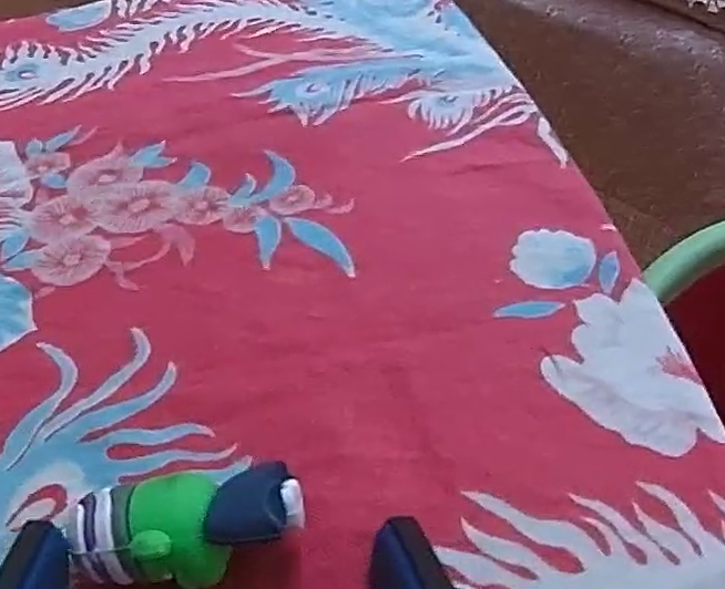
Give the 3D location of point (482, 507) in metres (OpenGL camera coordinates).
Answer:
(0.026, -0.043, -0.134)

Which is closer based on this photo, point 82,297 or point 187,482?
point 187,482

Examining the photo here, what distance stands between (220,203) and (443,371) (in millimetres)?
84

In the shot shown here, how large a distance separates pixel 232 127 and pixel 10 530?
0.483ft

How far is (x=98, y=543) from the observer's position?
0.108m

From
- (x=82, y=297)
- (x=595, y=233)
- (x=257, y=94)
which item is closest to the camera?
(x=82, y=297)

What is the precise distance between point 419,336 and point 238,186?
2.94 inches

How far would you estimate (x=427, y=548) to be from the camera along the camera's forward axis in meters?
0.106

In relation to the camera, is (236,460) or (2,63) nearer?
(236,460)

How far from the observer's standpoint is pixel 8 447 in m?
0.138

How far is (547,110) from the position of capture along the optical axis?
2.011 ft

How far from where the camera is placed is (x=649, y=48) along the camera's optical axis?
1.760 feet

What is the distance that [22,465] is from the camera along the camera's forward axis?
0.444ft

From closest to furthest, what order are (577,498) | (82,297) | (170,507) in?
(170,507)
(577,498)
(82,297)

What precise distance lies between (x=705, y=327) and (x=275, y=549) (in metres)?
0.203

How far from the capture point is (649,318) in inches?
6.67

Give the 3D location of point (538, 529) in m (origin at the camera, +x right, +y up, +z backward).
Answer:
(0.038, -0.047, -0.131)

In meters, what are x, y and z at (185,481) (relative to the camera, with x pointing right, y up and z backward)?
(-0.031, -0.033, -0.116)

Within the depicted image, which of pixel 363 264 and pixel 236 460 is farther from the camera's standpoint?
pixel 363 264

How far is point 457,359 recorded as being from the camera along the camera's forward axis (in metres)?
0.159

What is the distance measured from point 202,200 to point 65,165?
0.054 meters

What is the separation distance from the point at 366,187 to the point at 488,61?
9.3 centimetres

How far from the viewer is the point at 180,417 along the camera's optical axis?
0.479ft
